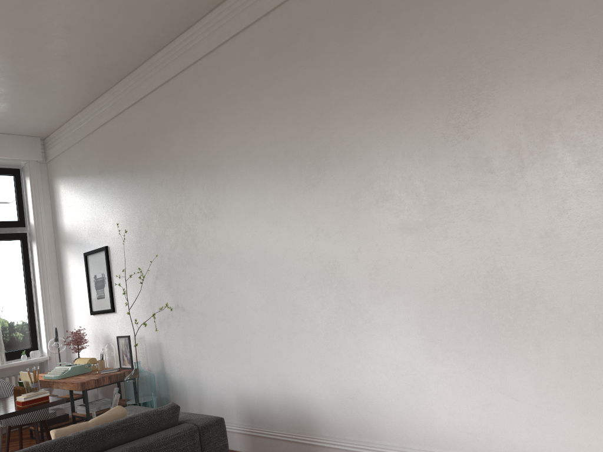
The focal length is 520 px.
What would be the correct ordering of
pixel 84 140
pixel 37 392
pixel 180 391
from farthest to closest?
pixel 84 140 > pixel 180 391 > pixel 37 392

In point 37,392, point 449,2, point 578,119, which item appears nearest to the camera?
point 578,119

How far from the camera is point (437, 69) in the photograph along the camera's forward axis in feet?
10.7

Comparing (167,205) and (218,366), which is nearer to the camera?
(218,366)

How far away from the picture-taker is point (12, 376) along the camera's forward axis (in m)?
6.96

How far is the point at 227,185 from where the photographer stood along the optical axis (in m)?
4.75

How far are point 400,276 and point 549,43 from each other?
1.63 meters

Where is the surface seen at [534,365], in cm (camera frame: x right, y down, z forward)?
(131, 72, 292)

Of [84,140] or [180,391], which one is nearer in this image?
[180,391]

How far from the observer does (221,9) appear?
466 cm

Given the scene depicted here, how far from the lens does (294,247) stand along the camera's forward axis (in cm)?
419

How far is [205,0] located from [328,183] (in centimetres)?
209

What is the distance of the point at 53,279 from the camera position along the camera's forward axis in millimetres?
7420

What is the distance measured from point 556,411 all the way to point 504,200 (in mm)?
1192

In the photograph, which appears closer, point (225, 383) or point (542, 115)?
point (542, 115)

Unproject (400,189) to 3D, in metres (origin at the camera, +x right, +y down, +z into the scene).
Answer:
(0.66, -0.32, 3.48)

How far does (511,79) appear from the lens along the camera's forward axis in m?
2.95

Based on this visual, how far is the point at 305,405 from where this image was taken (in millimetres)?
4169

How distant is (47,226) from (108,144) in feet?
6.62

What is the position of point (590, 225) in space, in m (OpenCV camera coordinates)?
(1.50, -0.06, 2.70)

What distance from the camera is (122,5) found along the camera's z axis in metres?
4.47

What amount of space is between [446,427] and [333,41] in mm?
2779

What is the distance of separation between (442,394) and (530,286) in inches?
36.0
